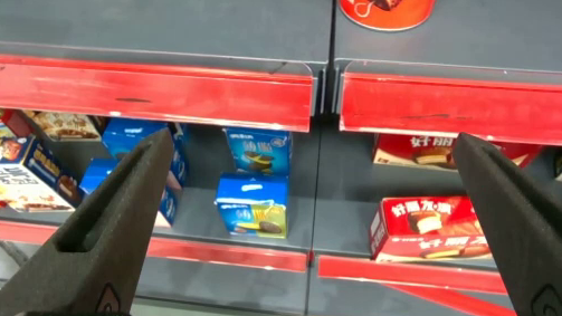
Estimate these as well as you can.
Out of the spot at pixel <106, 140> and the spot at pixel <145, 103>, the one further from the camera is the spot at pixel <106, 140>.
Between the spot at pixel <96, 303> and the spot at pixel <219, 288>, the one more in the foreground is the spot at pixel <96, 303>.
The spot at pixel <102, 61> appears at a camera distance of 10.2 in.
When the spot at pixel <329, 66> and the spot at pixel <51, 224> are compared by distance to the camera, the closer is the spot at pixel <329, 66>.
